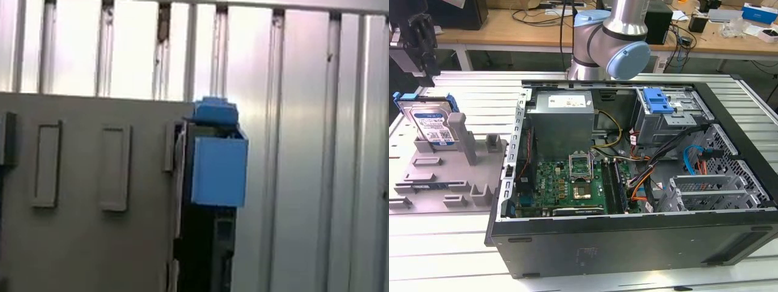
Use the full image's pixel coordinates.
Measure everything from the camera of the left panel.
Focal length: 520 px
Measure how far the spot at pixel 313,101 and the disk at 203,236 are from each other. Measure in centimetres. Leave out the unit.
19.5
Measure how far the spot at pixel 30,0 and the spot at pixel 99,219 are from each other. Measure in centimetres. Leave out the unit.
16.0
Measure how far the spot at pixel 31,169 and the spot at pixel 371,155 are from each other. Measure in centimetres. Leave out the unit.
23.3
Measure how far the spot at pixel 8,73 and the spot at pixel 12,185 are from each other. Measure in centimetres. Leave out the unit.
7.8
Does the camera see the disk at 203,236 from a shorter distance than the spot at pixel 99,219? Answer yes or no.
Yes
Checking: how far is the spot at pixel 313,101 from my camera right now? Measure in centimetres. Leave out the unit.
36.9
Taking 90 cm as the threshold, is the spot at pixel 12,185 beyond it from the camera? Answer yes or no.
No
